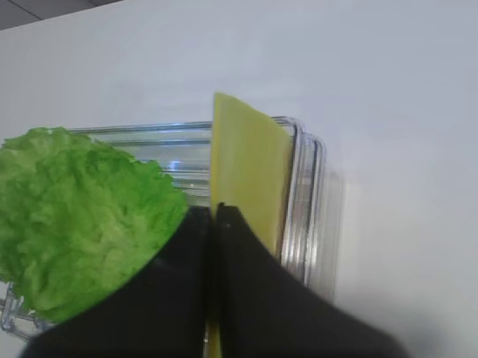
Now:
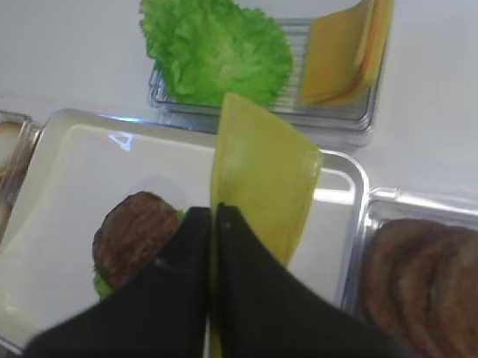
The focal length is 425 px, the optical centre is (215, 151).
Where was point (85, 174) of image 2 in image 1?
out of view
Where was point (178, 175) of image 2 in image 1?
out of view
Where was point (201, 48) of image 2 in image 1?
[74, 231]
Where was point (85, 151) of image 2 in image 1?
out of view
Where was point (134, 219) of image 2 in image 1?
out of view
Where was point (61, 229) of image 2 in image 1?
out of view
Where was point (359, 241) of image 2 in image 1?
out of view
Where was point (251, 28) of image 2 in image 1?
[145, 191]
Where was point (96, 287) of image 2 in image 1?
out of view
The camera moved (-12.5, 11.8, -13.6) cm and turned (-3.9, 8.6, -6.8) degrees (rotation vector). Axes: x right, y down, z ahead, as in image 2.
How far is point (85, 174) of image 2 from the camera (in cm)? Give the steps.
Same point in image 1: out of view, so can't triangulate
Estimated depth ≈ 48.6 cm
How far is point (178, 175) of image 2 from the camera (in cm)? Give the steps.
Same point in image 1: out of view, so can't triangulate
Estimated depth ≈ 43.5 cm
